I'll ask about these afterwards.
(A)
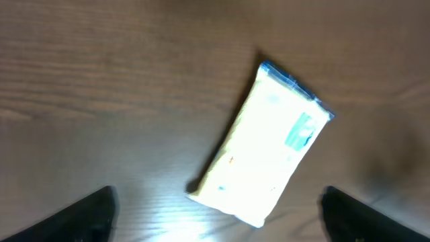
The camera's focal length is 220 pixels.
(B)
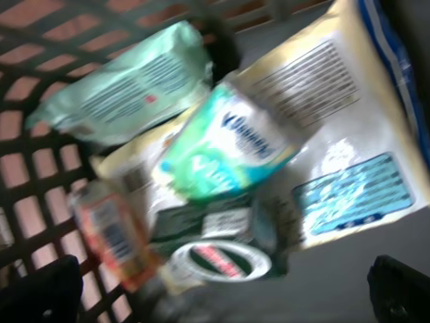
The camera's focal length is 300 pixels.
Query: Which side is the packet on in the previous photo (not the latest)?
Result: Right.
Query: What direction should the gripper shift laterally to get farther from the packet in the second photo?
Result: Right.
